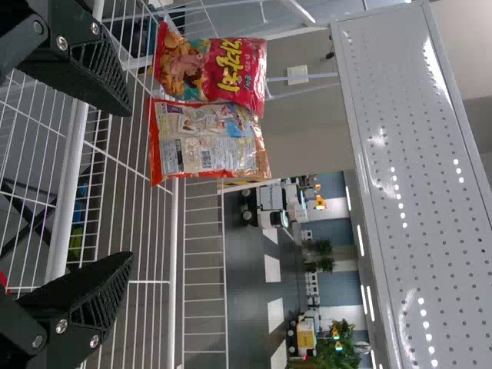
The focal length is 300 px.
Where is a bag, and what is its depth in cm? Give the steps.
Position in the image: (204, 69)
Opposite edges: (154, 59), (264, 78)
Apparent size = sqrt((264 - 154)**2 + (78 - 59)**2) = 112 px
Real size ~ 21.6 cm
Depth = focal length * real size / apparent size = 300 * 21.6 / 112 = 57.9 cm
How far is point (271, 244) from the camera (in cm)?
673.9
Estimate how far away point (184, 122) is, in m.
0.532
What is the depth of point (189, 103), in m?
0.579
